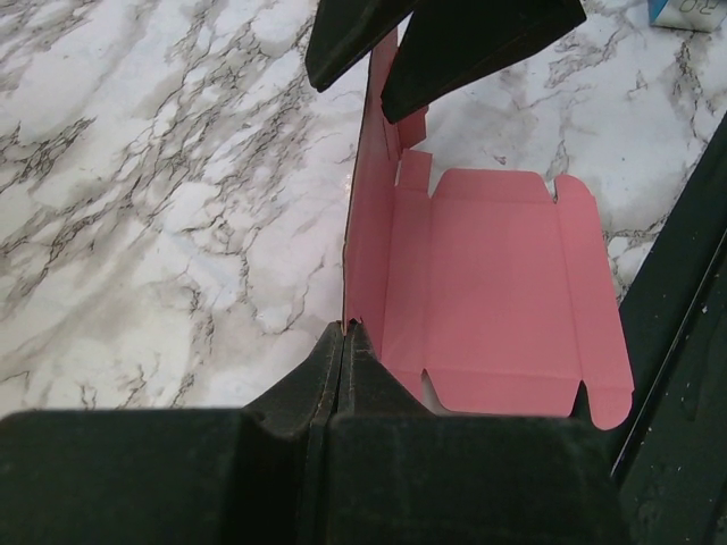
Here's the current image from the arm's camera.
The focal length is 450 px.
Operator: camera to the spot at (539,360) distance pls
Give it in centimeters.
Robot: 23.7
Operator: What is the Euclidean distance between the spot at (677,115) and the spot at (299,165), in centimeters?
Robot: 27.0
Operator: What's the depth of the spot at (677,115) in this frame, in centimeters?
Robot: 31.3
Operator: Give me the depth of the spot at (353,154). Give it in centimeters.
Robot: 30.8
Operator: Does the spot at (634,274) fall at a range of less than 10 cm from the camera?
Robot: no
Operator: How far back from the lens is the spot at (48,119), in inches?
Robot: 13.1
